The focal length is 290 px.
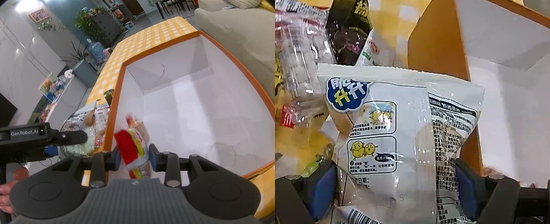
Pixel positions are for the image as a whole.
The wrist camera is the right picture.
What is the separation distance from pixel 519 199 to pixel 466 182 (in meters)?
0.03

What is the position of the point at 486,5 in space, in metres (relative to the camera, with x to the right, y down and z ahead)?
(0.088, -0.123, 0.314)

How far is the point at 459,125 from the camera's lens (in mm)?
144

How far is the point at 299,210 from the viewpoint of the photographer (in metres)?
0.07

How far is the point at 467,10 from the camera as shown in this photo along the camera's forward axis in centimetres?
32.1

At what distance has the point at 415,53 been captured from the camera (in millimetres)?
327

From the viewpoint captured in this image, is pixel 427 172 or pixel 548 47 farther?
pixel 548 47

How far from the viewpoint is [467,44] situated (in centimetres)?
37.5

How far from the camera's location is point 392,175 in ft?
0.42

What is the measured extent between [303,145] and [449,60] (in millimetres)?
153

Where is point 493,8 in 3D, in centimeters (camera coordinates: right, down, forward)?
(9.7, -12.1, 31.8)

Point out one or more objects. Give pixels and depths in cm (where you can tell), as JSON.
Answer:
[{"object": "clear candy pack", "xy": [299, 57]}, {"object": "white snack bag", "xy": [399, 143], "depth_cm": 13.2}, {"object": "black packet", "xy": [350, 23], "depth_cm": 29.9}, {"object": "orange box", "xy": [434, 31], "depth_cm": 28.5}]

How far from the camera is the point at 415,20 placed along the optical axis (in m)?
0.39

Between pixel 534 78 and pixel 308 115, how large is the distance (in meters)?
0.34

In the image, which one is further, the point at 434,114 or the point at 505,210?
the point at 434,114

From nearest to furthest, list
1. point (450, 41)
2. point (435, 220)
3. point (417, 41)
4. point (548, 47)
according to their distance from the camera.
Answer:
point (435, 220)
point (450, 41)
point (417, 41)
point (548, 47)

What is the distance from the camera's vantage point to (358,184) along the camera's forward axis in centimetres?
13.2
